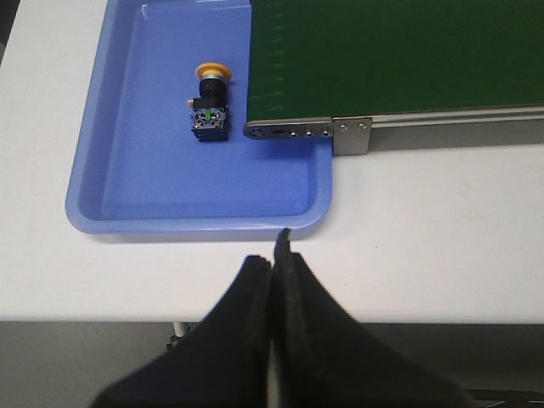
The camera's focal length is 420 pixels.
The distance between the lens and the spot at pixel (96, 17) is 21.0 inches.
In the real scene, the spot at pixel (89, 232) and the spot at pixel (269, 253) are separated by 6.6 inches, point to point.
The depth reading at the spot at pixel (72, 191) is 16.1 inches.
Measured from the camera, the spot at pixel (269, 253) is 15.2 inches away.
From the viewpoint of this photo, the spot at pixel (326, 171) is 15.0 inches away.
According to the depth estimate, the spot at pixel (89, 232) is 15.3 inches from the camera.
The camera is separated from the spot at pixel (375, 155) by 16.1 inches.
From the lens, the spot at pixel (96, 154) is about 17.2 inches away.
